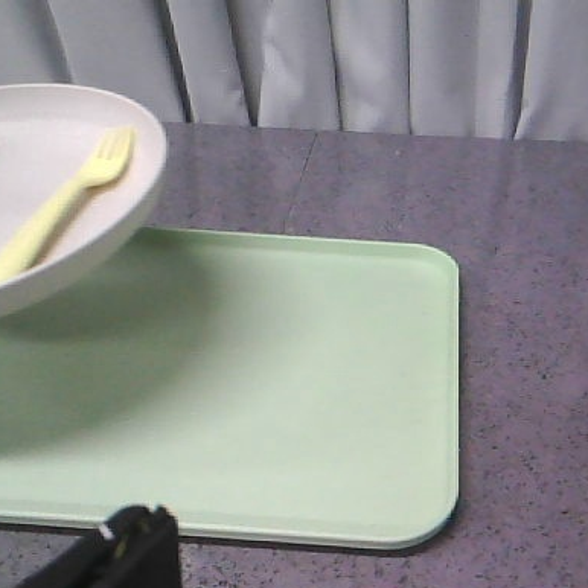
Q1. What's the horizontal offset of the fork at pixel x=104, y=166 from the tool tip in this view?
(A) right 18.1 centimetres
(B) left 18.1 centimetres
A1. (B)

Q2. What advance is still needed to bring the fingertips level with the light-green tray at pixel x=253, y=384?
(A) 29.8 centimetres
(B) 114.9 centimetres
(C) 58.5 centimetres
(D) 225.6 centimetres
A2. (A)

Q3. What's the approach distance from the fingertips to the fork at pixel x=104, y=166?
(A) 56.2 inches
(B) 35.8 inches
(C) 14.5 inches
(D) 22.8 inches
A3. (C)

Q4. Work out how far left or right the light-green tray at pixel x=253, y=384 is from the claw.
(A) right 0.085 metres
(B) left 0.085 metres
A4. (B)

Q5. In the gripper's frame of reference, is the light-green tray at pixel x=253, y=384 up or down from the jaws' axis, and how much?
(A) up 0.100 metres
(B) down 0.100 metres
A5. (B)

